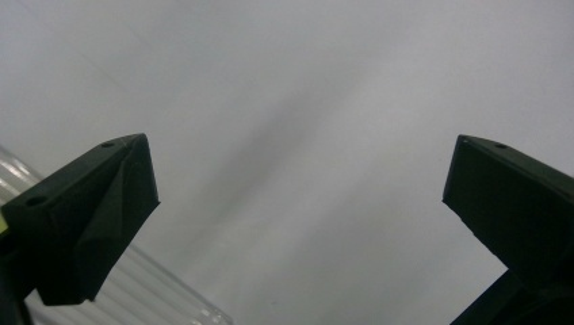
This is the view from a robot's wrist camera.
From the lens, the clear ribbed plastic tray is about 19.3 cm away.
